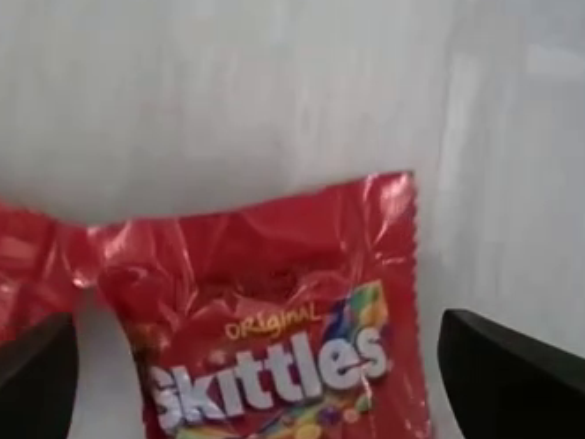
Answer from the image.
Operator: How long would a straight line from point (303,415) to point (518,85) be (centimetres)? Format: JSON
Robot: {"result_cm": 9.1}
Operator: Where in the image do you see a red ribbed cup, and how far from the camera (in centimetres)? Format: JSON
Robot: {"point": null, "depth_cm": null}
Operator: Checking: how far is point (543,235) from point (240,371) (centimetres)? Format: JSON
Robot: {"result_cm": 8.0}
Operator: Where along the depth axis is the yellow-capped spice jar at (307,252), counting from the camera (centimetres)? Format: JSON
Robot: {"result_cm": null}
